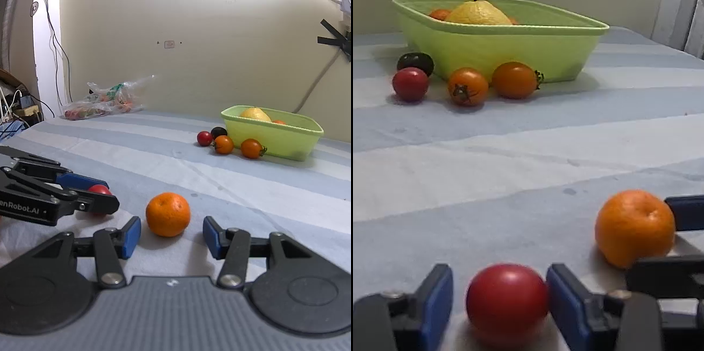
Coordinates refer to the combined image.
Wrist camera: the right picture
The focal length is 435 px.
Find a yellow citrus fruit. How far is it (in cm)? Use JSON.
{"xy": [480, 13], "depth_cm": 35.1}
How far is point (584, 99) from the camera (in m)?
0.37
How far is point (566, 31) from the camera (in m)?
0.35
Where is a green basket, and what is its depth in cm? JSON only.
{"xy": [513, 47], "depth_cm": 33.8}
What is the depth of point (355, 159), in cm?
24.2
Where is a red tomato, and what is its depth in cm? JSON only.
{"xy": [507, 304], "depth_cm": 13.6}
